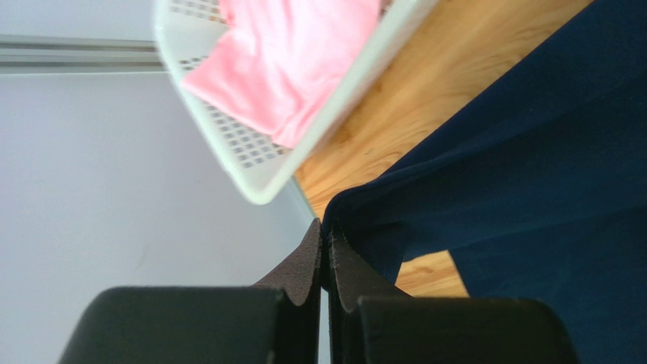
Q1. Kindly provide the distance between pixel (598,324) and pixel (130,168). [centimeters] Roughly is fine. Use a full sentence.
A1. The distance separating pixel (598,324) and pixel (130,168) is roughly 49 cm.

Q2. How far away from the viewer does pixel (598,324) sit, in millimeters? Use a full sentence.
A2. The estimated depth of pixel (598,324) from the camera is 242 mm.

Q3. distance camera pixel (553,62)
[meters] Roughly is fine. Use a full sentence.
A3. Relative to the camera, pixel (553,62) sits at a depth of 0.18 m.

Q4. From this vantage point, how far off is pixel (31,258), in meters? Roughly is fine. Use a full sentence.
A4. The camera is separated from pixel (31,258) by 0.32 m.

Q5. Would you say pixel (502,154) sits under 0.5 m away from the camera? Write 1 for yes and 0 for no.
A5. 1

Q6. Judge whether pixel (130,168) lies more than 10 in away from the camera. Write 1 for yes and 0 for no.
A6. 1

